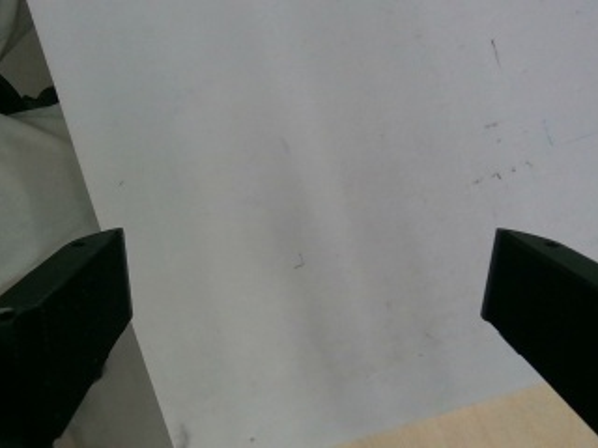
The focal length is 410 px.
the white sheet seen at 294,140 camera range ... 226 mm
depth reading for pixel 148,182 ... 223 mm
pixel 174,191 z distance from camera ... 224 mm
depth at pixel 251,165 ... 226 mm
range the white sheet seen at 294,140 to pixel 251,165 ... 27 mm
